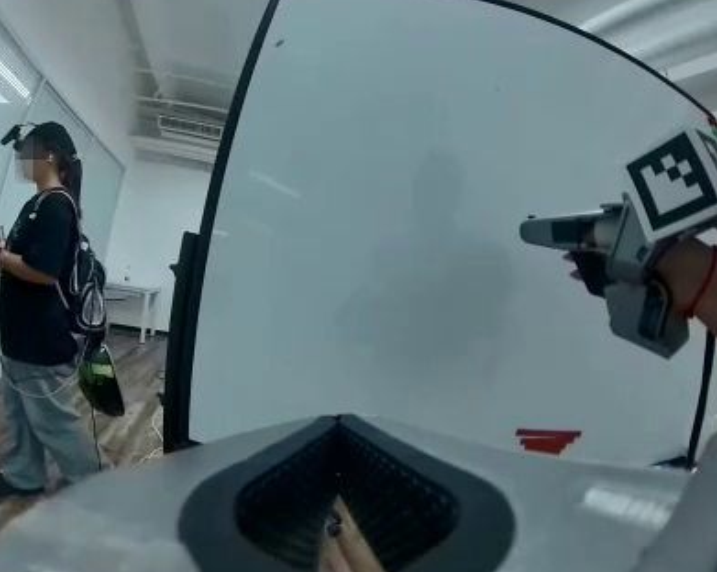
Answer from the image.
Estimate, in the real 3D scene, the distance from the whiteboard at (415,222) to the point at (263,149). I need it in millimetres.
242 millimetres

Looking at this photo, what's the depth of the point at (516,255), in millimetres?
364 millimetres

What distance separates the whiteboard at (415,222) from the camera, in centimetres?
36.2 centimetres

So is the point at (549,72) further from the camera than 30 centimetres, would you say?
Yes

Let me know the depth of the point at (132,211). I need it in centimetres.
332.5 centimetres

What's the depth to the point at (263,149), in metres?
0.359 metres

